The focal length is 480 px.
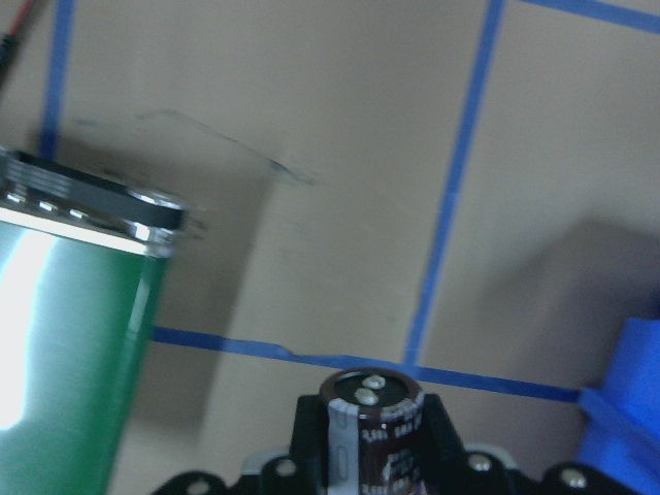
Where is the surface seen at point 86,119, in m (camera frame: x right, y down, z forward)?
(-0.142, -0.071, 0.269)

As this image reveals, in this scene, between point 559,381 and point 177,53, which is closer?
point 177,53

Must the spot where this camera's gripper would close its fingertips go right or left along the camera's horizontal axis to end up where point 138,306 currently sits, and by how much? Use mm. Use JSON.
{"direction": "left", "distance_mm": 104}

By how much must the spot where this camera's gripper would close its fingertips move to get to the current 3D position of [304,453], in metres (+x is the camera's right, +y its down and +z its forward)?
(-0.019, -0.009, -0.043)

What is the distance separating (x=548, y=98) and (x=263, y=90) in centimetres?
16.9

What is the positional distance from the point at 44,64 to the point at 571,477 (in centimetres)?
30.6

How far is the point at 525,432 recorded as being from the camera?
0.32m

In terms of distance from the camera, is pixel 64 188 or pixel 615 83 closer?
pixel 64 188

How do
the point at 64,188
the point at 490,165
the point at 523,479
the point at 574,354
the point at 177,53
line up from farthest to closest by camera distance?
the point at 574,354
the point at 490,165
the point at 177,53
the point at 64,188
the point at 523,479

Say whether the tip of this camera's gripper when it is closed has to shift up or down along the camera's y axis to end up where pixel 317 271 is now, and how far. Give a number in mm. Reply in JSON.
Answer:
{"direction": "up", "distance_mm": 43}

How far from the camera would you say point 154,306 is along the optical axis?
0.749 feet

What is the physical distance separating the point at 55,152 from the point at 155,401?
6.30 inches

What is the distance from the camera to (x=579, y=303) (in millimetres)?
308

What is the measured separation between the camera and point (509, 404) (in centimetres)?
31.8

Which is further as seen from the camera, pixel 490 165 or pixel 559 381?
pixel 559 381

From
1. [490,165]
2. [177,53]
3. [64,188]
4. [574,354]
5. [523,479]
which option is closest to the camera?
[523,479]

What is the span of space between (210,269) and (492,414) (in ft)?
0.68

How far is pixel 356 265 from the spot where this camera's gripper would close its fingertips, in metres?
0.14

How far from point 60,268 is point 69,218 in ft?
0.08

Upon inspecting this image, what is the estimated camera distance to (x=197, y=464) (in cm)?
30.6

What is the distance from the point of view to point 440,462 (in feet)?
0.37

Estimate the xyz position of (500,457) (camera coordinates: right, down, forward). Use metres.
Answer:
(0.037, 0.049, 0.108)

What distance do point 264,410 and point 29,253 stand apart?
164 mm

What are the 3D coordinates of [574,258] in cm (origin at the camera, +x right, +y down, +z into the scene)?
(15.2, 0.9, 30.3)

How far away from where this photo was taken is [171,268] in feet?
0.94

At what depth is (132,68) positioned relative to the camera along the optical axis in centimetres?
26.6

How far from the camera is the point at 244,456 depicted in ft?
1.01
